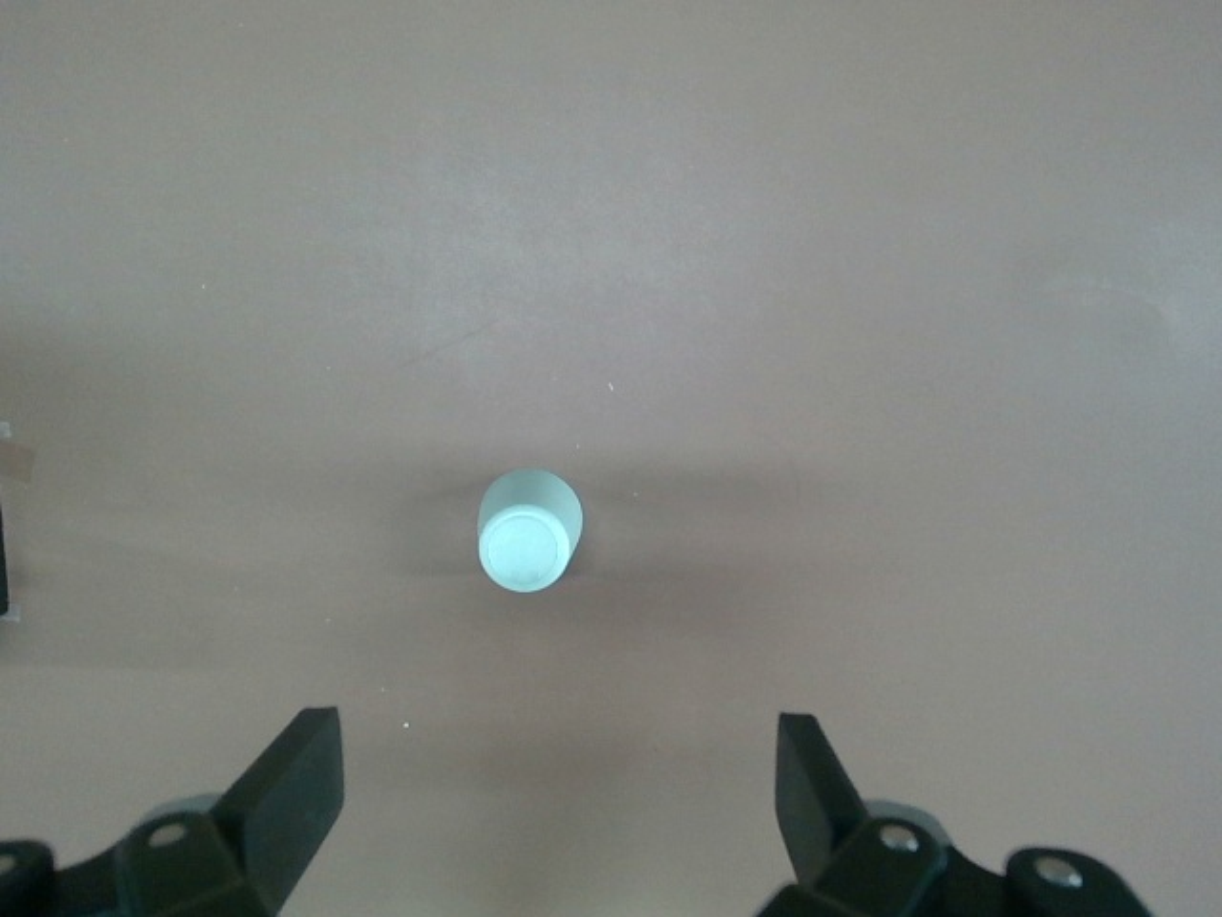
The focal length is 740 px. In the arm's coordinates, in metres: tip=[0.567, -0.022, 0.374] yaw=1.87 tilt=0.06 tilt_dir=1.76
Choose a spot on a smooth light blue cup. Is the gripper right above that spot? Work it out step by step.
Smooth light blue cup: pixel (527, 511)
Going straight down, the gripper lands at: (567, 483)
Gap right in the picture ≈ -0.024 m
Gap up in the picture ≈ -0.005 m
Picture right, in the arm's axes = (cos(yaw), sin(yaw)) = (cos(1.87), sin(1.87)) = (-0.295, 0.956)
Picture up, in the arm's axes = (-sin(yaw), cos(yaw)) = (-0.956, -0.295)
Move = gap right × picture right + gap up × picture up = -0.024 × (-0.295, 0.956) + (-0.005) × (-0.956, -0.295) = (0.012, -0.021) m
Goal = tip + move = (0.567, -0.022) + (0.012, -0.021) = (0.579, -0.043) m
Length of the move = √(0.012² + (-0.021)²) = 0.024 m
Lined up (within 0.02 m)? 0.024 ≥ 0.02, so no
